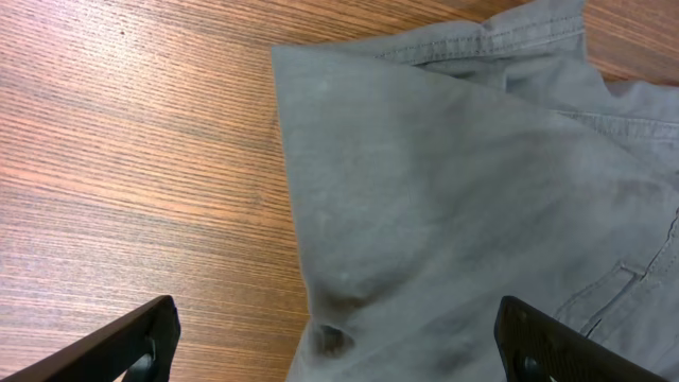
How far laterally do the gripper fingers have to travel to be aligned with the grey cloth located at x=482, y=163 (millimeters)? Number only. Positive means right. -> 87
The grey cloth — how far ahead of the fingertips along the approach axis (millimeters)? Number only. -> 125
